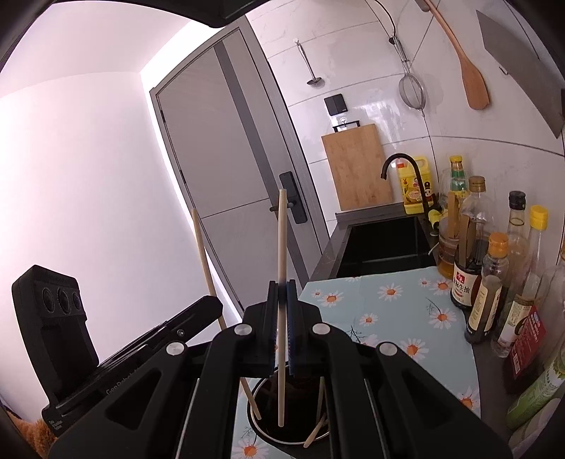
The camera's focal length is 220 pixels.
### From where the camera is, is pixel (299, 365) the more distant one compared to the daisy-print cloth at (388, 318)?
No.

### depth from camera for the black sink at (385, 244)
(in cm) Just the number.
90.0

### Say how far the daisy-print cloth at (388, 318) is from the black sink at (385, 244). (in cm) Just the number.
57.5

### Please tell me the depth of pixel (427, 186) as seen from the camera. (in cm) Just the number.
72.9

